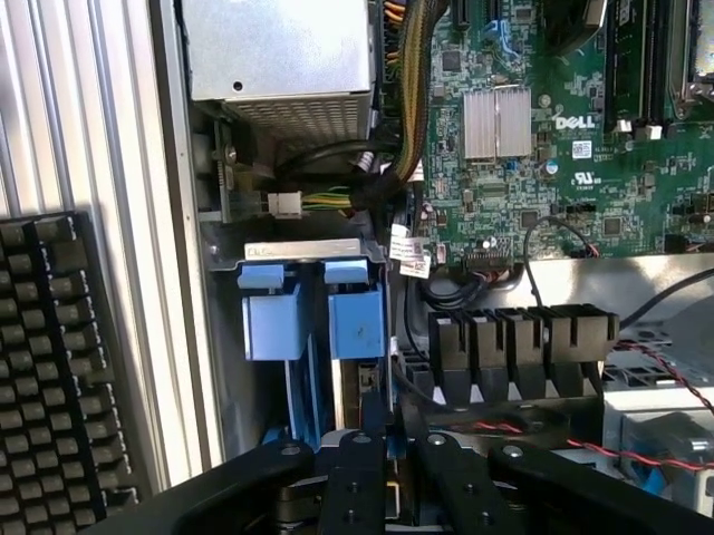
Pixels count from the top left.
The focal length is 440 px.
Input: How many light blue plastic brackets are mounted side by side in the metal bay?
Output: There are two light blue plastic brackets.
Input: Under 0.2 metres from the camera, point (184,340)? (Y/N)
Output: N
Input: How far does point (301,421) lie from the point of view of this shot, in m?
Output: ~0.215 metres
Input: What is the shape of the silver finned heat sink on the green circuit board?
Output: The silver finned heat sink is rectangular.
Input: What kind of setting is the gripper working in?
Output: Inside an open computer chassis
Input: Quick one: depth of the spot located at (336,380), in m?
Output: ~0.186 metres
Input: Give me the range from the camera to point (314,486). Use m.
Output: ~0.097 metres
